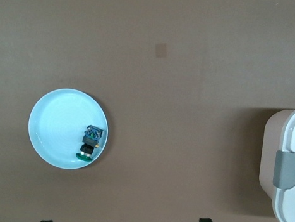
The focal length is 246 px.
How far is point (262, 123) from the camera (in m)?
0.552
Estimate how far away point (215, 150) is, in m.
0.565
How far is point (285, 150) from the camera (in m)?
0.412
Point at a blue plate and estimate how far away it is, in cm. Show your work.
Position in the image: (55, 124)
Edges: (68, 88), (68, 169)
Size in the image = 169 − 88 = 81 px
True size ≈ 18.4 cm
Distance = focal length × true size ÷ size in the image = 246 × 18.4 ÷ 81 = 55.9 cm
